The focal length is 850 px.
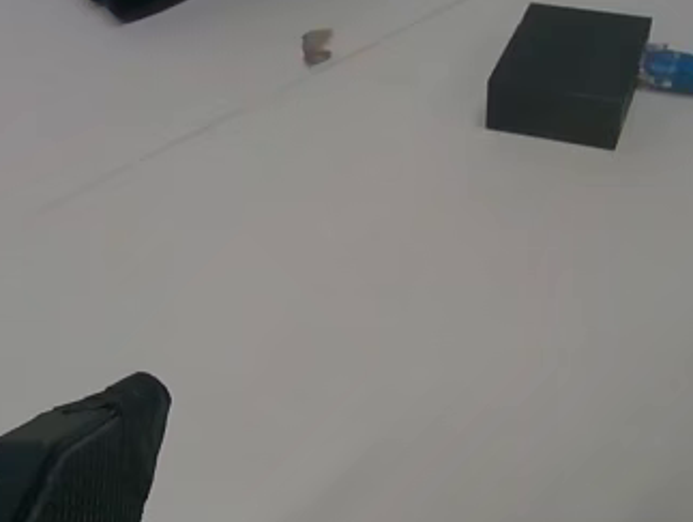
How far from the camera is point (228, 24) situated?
1.114 ft

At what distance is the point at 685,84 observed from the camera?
10.81 inches

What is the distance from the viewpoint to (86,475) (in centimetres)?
7.7

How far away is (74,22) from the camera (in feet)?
1.169

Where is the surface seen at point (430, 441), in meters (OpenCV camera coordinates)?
(0.018, 0.040, 0.184)

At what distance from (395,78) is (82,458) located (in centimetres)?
24.0

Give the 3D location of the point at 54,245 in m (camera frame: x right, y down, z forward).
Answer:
(-0.085, -0.004, 0.252)

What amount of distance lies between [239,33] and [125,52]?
44mm

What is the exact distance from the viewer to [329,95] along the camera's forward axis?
0.294m

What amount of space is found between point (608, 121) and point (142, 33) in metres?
0.185

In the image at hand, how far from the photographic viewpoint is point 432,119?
27.7 cm

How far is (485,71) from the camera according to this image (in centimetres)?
29.5

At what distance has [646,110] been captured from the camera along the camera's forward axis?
27.2 cm

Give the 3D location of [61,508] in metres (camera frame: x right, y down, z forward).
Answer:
(-0.024, 0.021, 0.071)

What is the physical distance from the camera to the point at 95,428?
0.081m
